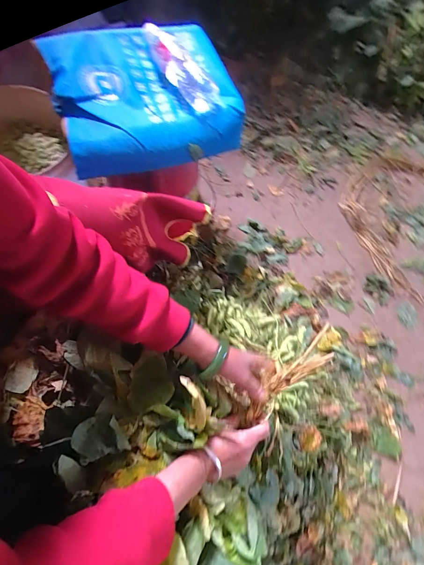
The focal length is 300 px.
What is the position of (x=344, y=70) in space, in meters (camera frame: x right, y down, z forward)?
(0.503, -0.805, 1.140)

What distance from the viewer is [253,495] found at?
48.0cm

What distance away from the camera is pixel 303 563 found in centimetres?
66.0

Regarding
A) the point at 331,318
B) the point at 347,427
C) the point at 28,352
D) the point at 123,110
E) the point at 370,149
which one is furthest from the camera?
the point at 370,149

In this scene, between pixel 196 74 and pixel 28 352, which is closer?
pixel 28 352

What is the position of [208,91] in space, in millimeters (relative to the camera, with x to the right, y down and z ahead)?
(-8, -369, 580)

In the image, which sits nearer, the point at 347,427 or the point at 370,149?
the point at 347,427

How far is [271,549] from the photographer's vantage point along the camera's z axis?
614 millimetres

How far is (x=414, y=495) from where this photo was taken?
733 mm

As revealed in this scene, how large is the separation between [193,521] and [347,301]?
72.0 cm

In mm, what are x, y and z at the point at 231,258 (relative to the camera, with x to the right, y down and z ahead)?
(58, -71, 882)

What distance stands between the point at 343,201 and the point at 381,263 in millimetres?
239

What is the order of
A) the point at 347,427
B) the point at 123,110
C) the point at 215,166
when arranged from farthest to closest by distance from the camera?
the point at 215,166 → the point at 347,427 → the point at 123,110

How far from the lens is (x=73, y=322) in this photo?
1.592 ft

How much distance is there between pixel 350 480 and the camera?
2.395 feet

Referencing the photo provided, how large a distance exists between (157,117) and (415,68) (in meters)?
1.127

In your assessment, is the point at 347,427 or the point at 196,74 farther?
the point at 347,427

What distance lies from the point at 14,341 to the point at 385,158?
4.184ft

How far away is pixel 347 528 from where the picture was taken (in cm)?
70.5

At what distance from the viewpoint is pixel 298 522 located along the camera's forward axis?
64.2 centimetres

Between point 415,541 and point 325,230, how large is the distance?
33.12 inches

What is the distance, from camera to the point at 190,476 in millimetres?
385

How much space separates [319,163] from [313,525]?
106.1cm
